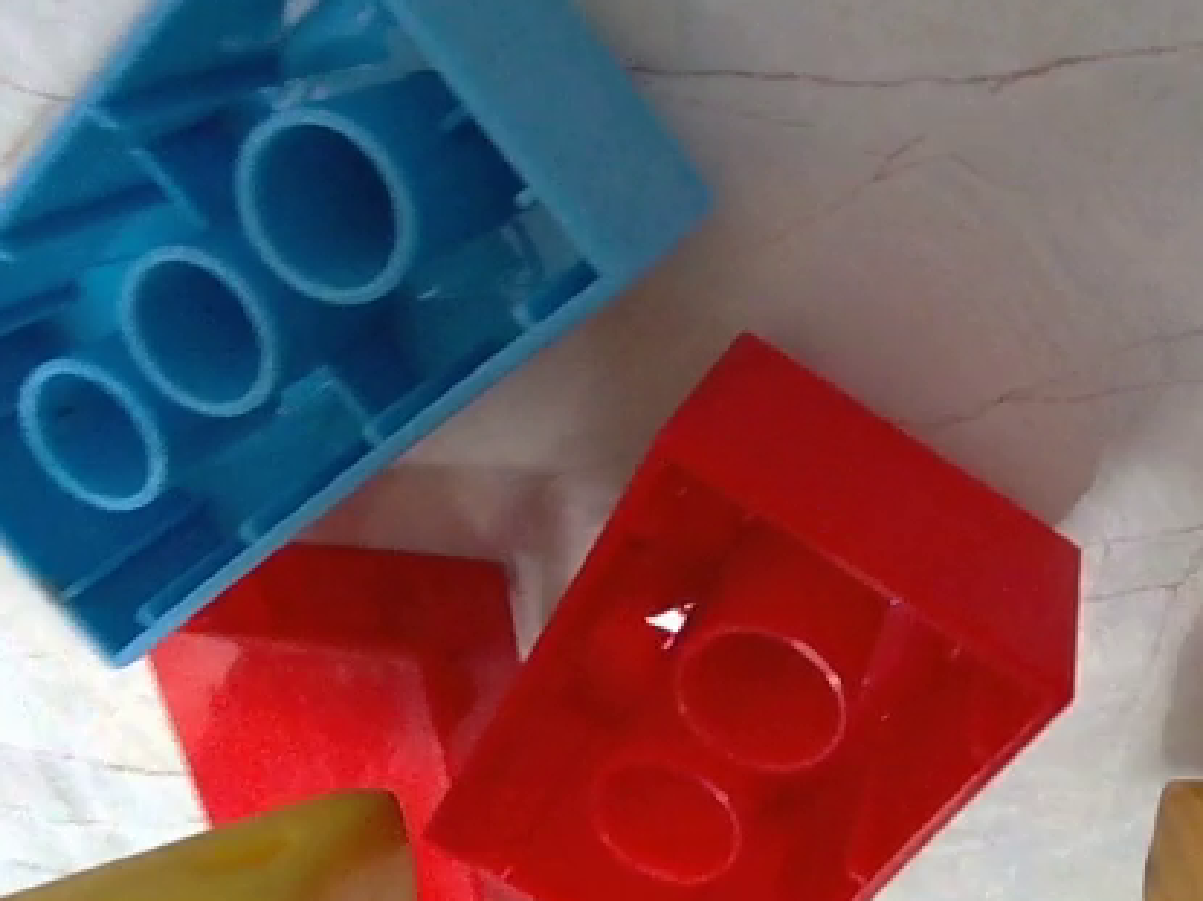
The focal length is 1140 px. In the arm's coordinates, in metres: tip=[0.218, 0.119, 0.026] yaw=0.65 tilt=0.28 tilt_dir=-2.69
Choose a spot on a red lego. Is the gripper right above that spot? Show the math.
Red lego: pixel (807, 641)
Going straight down, the gripper lands at: (775, 850)
Offset right in the picture ≈ 0.005 m
Offset up in the picture ≈ 0.024 m
Picture right, in the arm's axes = (cos(yaw), sin(yaw)) = (cos(0.65), sin(0.65)) = (0.796, 0.605)
Picture up, in the arm's axes = (-sin(yaw), cos(yaw)) = (-0.605, 0.796)
Move = offset right × picture right + offset up × picture up = 0.005 × (0.796, 0.605) + 0.024 × (-0.605, 0.796) = (-0.011, 0.022) m
Goal = tip + move = (0.218, 0.119) + (-0.011, 0.022) = (0.207, 0.141) m
Distance to move = √((-0.011)² + 0.022²) = 0.025 m
Lined up (within 0.02 m)? 0.025 ≥ 0.02, so no
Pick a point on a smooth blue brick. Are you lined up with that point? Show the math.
Smooth blue brick: pixel (311, 241)
Going straight down, the gripper lands at: (775, 850)
Offset right in the picture ≈ -0.031 m
Offset up in the picture ≈ 0.050 m
Picture right, in the arm's axes = (cos(yaw), sin(yaw)) = (cos(0.65), sin(0.65)) = (0.796, 0.605)
Picture up, in the arm's axes = (-sin(yaw), cos(yaw)) = (-0.605, 0.796)
Move = offset right × picture right + offset up × picture up = -0.031 × (0.796, 0.605) + 0.050 × (-0.605, 0.796) = (-0.055, 0.021) m
Goal = tip + move = (0.218, 0.119) + (-0.055, 0.021) = (0.163, 0.140) m
Distance to move = √((-0.055)² + 0.021²) = 0.059 m
Lined up (within 0.02 m)? 0.059 ≥ 0.02, so no
